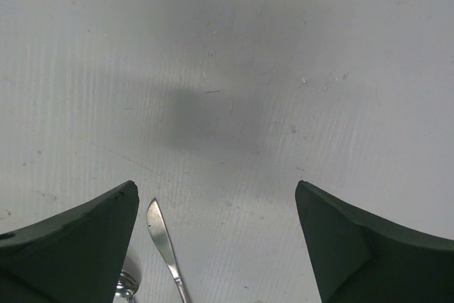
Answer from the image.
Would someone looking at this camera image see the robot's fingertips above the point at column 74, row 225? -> yes
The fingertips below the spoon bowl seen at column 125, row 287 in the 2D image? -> no
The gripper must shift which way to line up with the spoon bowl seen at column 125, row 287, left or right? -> left
